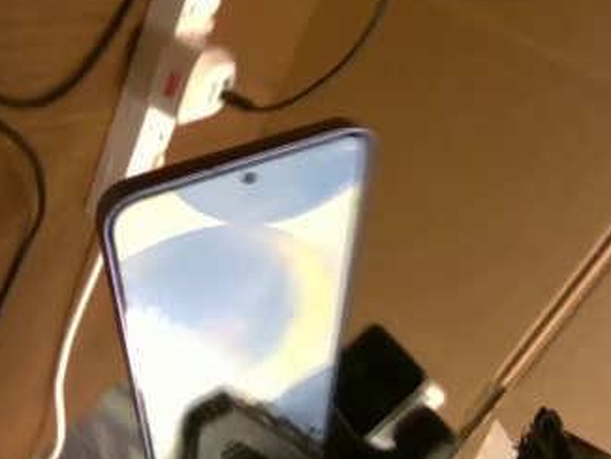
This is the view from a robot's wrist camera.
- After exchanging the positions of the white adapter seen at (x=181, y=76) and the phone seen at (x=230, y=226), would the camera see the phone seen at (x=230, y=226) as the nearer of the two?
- no
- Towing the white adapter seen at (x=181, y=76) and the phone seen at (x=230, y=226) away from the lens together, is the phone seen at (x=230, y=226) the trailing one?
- yes
